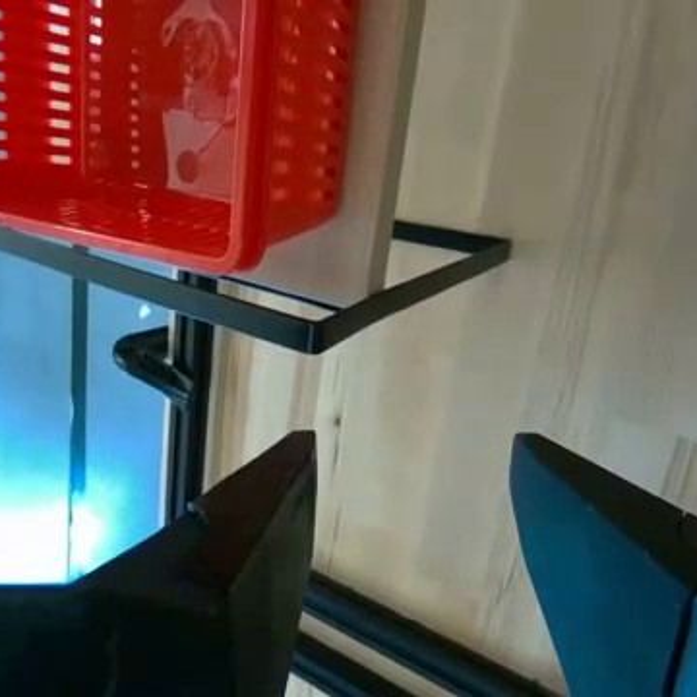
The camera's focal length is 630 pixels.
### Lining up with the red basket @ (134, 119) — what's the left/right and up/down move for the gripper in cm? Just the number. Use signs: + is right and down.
[-10.4, -5.9]

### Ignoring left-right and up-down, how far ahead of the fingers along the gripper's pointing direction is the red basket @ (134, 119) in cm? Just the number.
16.8

